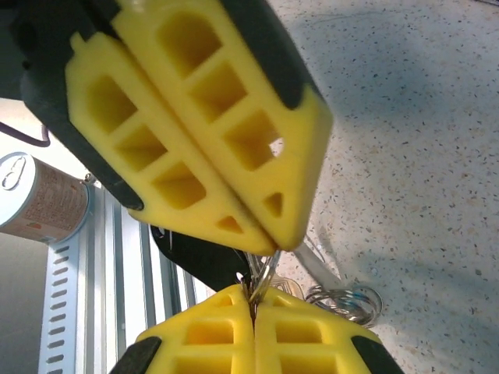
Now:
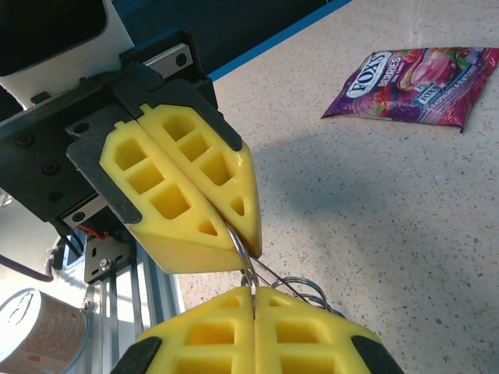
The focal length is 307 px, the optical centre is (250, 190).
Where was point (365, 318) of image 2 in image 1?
[394, 251]
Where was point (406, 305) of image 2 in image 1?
[446, 247]
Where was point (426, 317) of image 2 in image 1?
[464, 265]
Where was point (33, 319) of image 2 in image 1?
[29, 185]
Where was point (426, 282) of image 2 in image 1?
[477, 228]
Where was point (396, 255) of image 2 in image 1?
[450, 189]
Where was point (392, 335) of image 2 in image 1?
[420, 275]
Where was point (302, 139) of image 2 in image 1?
[363, 15]
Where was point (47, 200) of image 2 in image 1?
moved
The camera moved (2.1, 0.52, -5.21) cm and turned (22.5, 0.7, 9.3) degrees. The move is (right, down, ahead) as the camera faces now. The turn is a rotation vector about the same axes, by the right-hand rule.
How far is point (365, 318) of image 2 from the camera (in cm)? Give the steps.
Match in image 1: (394, 251)
Lens distortion: small
With the camera's turn undone = (394, 251) rotated by (-22.5, -0.7, -9.3) degrees = (432, 363)
Disparity in x = 432 - 365 = 67 px
Pixels from centre = 432 - 250 = 182 px
Depth = (focal length * move right - pixels from centre * move ahead) / disparity = (307 * 2.1 - 182 * (-5.21)) / 67 = (644.7 - (-948.22)) / 67 = 1592.92 / 67 = 23.8 cm
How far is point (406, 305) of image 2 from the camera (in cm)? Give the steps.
Match in image 1: (446, 247)
Lens distortion: small
With the camera's turn undone = (446, 247) rotated by (-22.5, -0.7, -9.3) degrees = (487, 348)
Disparity in x = 487 - 406 = 81 px
Pixels from centre = 487 - 250 = 237 px
Depth = (focal length * move right - pixels from centre * move ahead) / disparity = (307 * 2.1 - 237 * (-5.21)) / 81 = (644.7 - (-1234.77)) / 81 = 1879.47 / 81 = 23.2 cm
